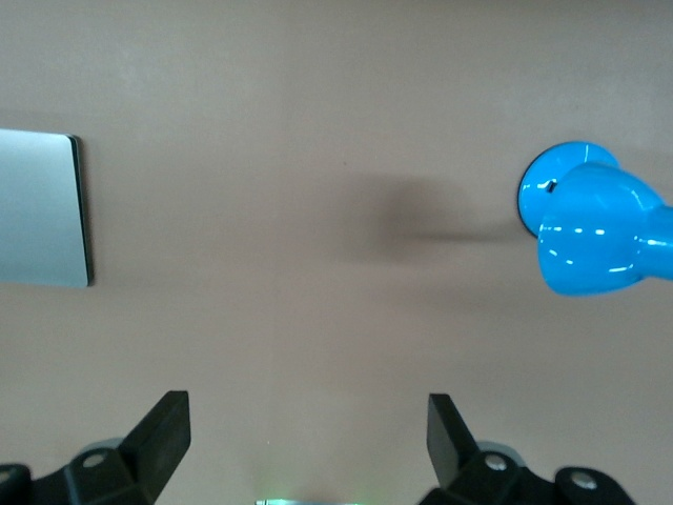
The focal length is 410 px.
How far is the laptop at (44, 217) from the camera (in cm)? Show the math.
Physical span ≈ 21.1 cm
Opposite edges: (44, 133), (44, 284)
Span in pixels = 284 − 133 = 151 px
Distance = focal length × physical span / span in pixels = 410 × 21.1 / 151 = 57.3 cm
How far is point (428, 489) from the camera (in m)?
0.70
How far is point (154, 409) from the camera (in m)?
0.13
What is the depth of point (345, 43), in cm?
50.4
